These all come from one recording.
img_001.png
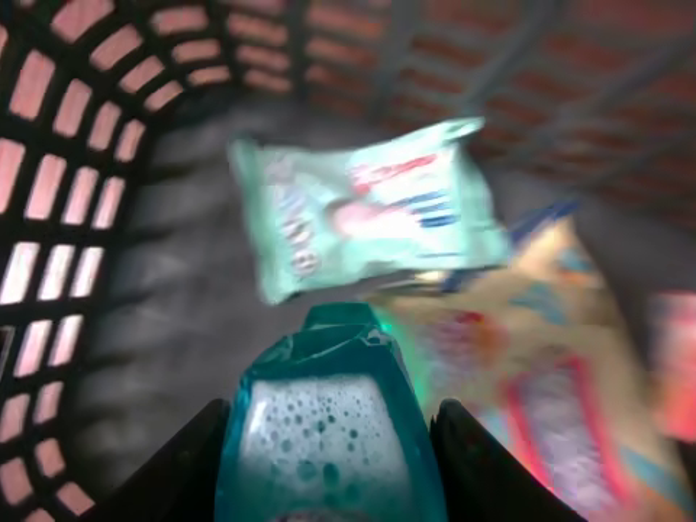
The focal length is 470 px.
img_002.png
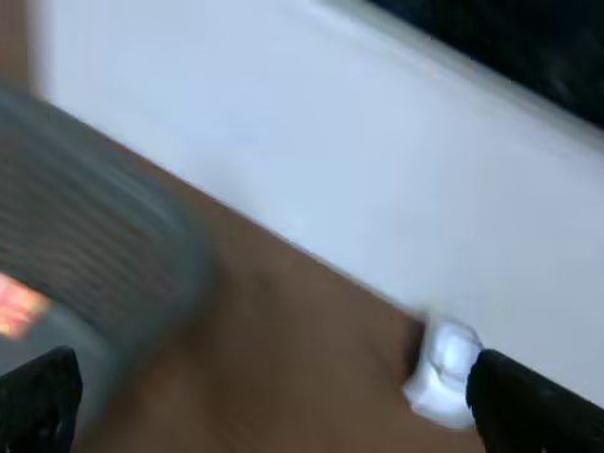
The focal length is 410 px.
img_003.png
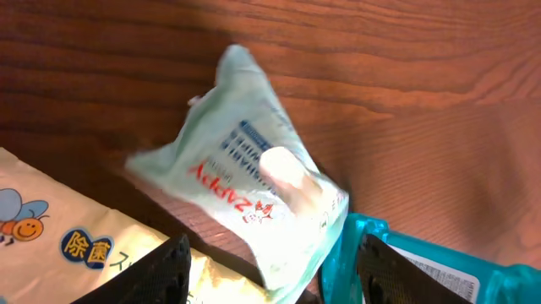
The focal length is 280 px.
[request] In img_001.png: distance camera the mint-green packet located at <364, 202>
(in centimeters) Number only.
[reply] 22
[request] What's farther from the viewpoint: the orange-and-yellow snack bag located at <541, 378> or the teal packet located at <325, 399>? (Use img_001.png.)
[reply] orange-and-yellow snack bag
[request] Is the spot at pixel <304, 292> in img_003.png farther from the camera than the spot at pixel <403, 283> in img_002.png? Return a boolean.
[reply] False
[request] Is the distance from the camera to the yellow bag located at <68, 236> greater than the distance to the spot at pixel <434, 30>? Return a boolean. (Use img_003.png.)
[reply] False
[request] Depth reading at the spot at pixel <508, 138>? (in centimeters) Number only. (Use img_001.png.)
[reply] 20
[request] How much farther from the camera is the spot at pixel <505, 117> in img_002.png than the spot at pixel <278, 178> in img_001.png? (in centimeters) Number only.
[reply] 28
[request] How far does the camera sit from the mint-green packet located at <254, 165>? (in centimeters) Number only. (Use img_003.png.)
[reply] 14
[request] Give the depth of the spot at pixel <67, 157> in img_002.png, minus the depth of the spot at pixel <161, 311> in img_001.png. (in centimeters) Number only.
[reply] 9
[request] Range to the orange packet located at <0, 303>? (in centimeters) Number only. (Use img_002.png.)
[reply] 44
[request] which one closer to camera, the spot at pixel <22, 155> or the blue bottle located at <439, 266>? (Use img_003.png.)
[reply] spot at pixel <22, 155>
